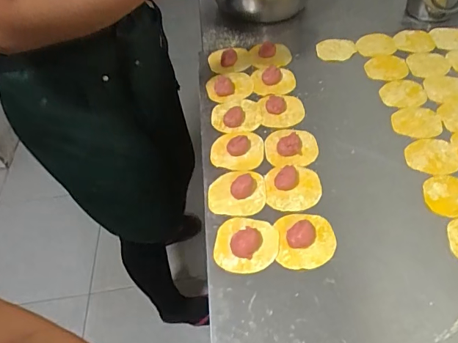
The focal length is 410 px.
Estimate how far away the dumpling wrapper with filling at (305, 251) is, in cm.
55.5
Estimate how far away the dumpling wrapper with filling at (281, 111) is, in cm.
73.0
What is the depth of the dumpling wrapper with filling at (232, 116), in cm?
71.6
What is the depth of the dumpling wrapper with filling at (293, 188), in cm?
61.1
